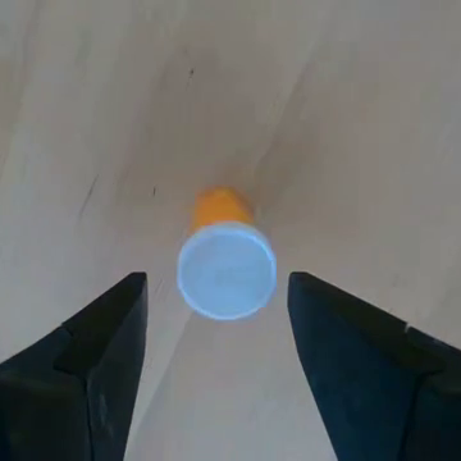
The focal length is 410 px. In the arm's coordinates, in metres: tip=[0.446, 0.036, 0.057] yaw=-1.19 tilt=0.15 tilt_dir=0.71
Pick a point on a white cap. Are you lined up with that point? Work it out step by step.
White cap: at (227, 264)
Going straight down, the gripper lands at: (211, 296)
Error right in the image ≈ 0.003 m
Error up in the image ≈ 0.010 m
Image right, in the arm's axes = (cos(yaw), sin(yaw)) = (cos(-1.19), sin(-1.19)) = (0.372, -0.928)
Image up, in the arm's axes = (-sin(yaw), cos(yaw)) = (0.928, 0.372)
Move = error right × image right + error up × image up = 0.003 × (0.372, -0.928) + 0.010 × (0.928, 0.372) = (0.010, 0.001) m
New position = tip + move = (0.446, 0.036) + (0.010, 0.001) = (0.456, 0.037) m
Distance to move = √(0.010² + 0.001²) = 0.010 m
Lined up (within 0.02 m)? 0.010 < 0.02, so yes
